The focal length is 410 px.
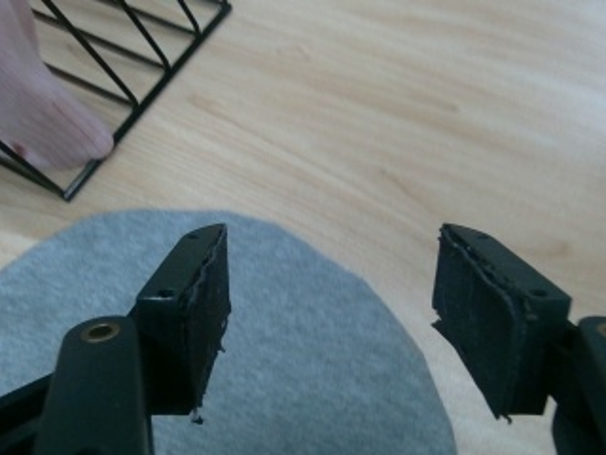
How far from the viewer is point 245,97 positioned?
23.5 cm

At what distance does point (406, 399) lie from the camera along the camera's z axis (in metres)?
0.163

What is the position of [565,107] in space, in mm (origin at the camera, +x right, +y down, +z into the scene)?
(150, -69, 235)

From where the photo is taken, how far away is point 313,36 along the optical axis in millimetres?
255

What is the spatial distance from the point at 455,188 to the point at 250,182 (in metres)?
0.106

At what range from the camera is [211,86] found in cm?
23.8

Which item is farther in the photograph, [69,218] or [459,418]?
[69,218]

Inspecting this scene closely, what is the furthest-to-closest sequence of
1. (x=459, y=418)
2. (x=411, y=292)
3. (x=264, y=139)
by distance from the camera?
(x=264, y=139) > (x=411, y=292) > (x=459, y=418)

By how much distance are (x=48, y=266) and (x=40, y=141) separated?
60mm

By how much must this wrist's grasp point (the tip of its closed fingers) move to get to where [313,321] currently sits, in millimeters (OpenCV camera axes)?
(-3, 34, 65)

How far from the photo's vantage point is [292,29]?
0.845 feet

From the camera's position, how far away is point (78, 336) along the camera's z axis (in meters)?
0.065

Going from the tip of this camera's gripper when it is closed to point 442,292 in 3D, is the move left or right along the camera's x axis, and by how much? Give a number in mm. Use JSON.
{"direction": "right", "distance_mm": 26}

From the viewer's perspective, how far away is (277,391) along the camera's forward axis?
0.167 metres

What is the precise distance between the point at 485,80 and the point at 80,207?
0.236 metres

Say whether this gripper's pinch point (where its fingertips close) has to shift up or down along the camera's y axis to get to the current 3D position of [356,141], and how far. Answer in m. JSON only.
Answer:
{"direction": "up", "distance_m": 0.053}

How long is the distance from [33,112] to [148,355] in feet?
0.526

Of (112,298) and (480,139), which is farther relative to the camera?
(480,139)

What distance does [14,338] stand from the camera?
174mm

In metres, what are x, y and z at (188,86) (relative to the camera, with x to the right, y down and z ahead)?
(-0.067, -0.082, 0.239)

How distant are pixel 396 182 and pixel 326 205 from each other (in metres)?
0.039

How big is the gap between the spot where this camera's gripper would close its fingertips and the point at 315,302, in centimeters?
7.3

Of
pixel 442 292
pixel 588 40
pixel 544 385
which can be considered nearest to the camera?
pixel 544 385

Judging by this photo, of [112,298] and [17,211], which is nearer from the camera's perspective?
[112,298]

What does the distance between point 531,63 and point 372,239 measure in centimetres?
15.6

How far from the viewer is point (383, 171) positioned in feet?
0.711

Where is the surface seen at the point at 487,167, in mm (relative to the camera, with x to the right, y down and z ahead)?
(98, -32, 218)
